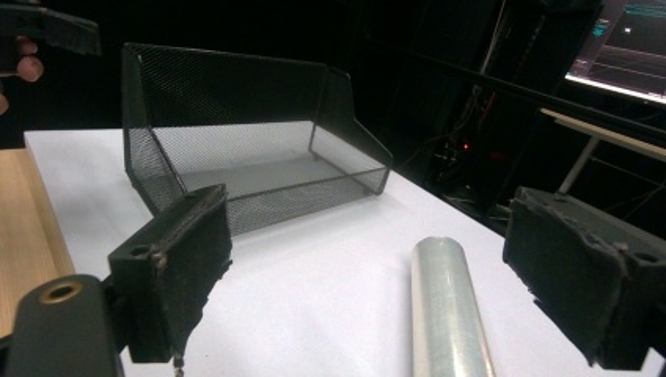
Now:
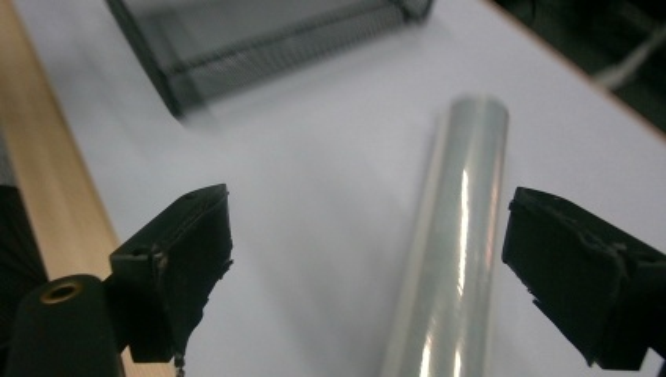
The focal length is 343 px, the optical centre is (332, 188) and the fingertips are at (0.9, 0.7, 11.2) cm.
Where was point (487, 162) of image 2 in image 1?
[459, 276]
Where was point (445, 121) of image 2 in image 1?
[416, 256]
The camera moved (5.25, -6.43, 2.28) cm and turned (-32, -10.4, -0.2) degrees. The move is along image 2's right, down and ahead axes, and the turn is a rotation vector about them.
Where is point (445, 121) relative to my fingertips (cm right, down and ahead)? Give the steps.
Same point in image 1: (416, 256)
Lens distortion: small
Corrected for the turn = (416, 256) rotated by (32, 10.4, 0.2) degrees = (494, 56)
Parallax in y = 56 - 121 = -65 px
Pixels from centre = 56 - 188 = -132 px
Depth = (focal length · move down - pixels from centre · move ahead) / parallax = (343 · (-6.43) - (-132) · 2.28) / (-65) = (-2205.49 - (-300.96)) / (-65) = -1904.53 / (-65) = 29.3 cm
Right of the camera = (x - centre x) · depth / focal length = (445 - 332) · 29.3 / 343 = 9.7 cm
Down from the camera = (y - centre y) · depth / focal length = (121 - 188) · 29.3 / 343 = -5.7 cm
Offset = (right, down, depth) - fingertips = (9.7, -5.7, 29.3) - (0.9, 0.7, 11.2) = (8.8, -6.4, 18.1) cm
Between the fingers? no
